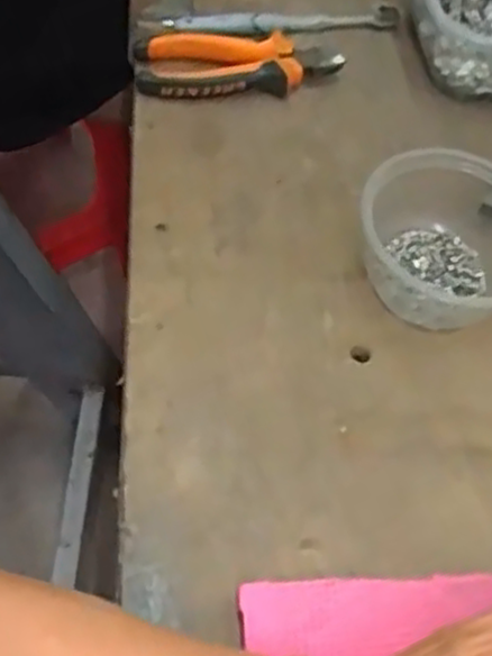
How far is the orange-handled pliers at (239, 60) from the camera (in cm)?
60.4
